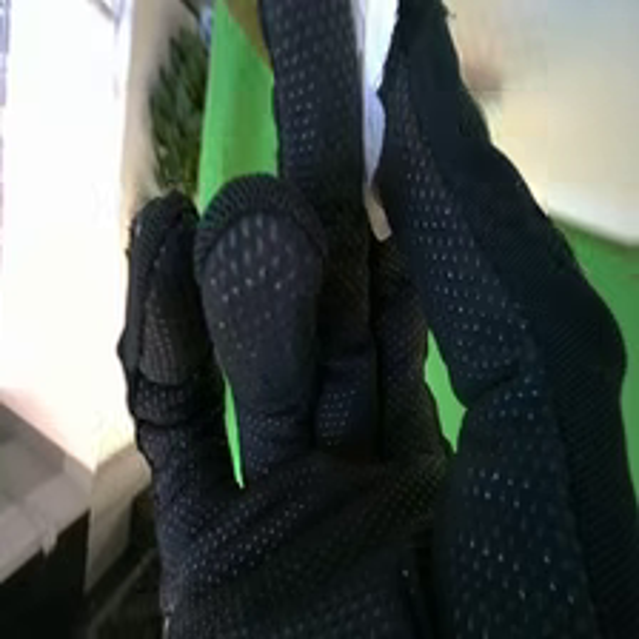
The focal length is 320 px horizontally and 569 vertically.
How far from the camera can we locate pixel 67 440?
90.73 inches

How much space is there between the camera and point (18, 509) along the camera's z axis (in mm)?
2095

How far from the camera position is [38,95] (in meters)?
2.15

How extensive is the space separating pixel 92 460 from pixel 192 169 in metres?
1.38

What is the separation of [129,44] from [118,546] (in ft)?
7.12

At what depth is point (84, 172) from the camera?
2.16 metres

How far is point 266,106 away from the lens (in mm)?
754

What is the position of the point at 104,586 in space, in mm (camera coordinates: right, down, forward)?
(-1630, 1130, 2383)

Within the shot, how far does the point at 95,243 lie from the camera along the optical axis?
2183 mm

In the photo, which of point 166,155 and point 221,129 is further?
point 166,155

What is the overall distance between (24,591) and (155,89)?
2039 mm

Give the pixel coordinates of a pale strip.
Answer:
(375, 87)

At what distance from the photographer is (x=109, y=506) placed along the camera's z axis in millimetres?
2497

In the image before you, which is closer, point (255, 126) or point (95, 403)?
point (255, 126)

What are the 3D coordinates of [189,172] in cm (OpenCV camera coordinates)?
(-99.7, -61.0, 241.0)

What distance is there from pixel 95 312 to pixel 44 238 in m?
0.47

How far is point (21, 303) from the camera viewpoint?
7.460ft
